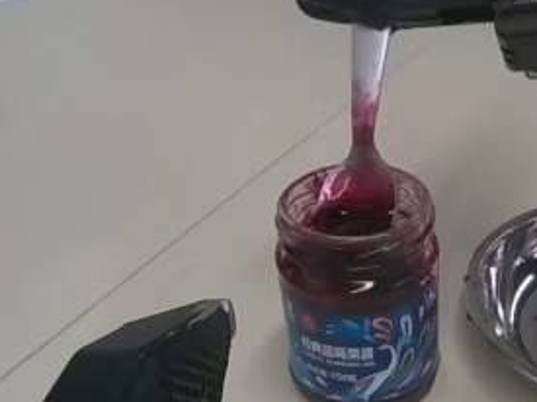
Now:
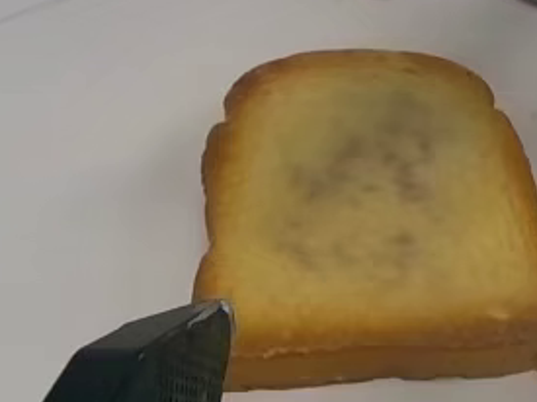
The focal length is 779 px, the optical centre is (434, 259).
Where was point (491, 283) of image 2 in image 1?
out of view
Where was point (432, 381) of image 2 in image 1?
out of view
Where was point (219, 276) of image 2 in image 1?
out of view
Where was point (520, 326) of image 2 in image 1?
out of view
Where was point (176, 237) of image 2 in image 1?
out of view
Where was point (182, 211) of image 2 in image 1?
out of view
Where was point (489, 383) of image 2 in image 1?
out of view
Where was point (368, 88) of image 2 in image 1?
out of view
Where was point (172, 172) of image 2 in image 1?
out of view
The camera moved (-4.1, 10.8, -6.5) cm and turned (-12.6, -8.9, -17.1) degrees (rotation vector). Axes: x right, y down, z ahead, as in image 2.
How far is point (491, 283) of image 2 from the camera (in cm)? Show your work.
Match in image 1: out of view, so can't triangulate
Estimated depth ≈ 21.3 cm
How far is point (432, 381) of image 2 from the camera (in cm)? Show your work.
Match in image 1: out of view, so can't triangulate
Estimated depth ≈ 21.6 cm
